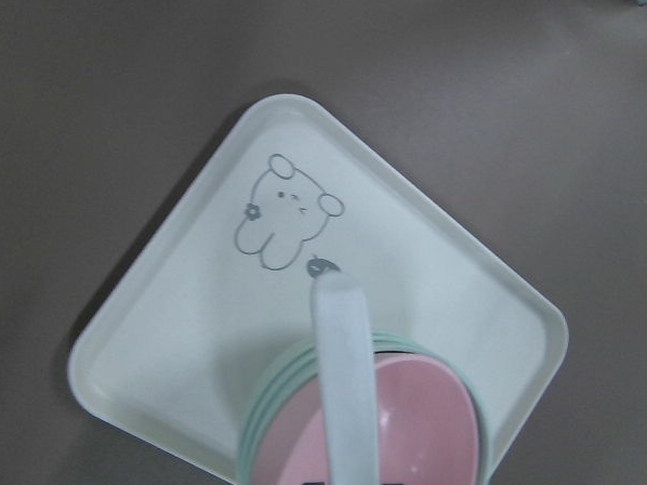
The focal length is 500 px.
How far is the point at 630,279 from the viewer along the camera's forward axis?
1.471 ft

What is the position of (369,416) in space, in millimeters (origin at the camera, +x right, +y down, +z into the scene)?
(13, 51, 147)

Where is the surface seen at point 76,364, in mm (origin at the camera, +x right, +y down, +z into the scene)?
(-140, 69, 284)

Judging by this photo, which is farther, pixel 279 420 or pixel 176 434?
pixel 176 434

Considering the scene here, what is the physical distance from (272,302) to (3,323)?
150 millimetres

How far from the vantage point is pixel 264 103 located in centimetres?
31.4

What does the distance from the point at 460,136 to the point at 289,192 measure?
0.140 m

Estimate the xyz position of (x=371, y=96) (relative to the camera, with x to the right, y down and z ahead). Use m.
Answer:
(0.033, -0.099, 0.344)

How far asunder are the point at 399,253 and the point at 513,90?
157mm

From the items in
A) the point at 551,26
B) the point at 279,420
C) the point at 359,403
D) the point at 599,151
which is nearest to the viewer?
the point at 359,403

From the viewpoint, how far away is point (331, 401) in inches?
5.78

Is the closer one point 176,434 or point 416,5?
point 176,434

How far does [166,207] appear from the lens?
0.974 ft

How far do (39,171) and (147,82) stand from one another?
0.077 meters

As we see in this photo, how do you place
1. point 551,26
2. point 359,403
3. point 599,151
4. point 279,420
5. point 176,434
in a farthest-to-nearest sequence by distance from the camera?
1. point 599,151
2. point 551,26
3. point 176,434
4. point 279,420
5. point 359,403

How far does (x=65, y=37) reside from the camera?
0.273 meters

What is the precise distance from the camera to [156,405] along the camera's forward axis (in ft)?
0.990

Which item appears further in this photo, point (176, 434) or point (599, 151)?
point (599, 151)

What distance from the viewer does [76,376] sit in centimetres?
28.4

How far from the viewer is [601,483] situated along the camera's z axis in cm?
45.2

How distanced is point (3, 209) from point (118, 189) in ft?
0.193

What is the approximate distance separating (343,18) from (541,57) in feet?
0.554

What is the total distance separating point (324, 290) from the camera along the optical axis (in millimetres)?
150
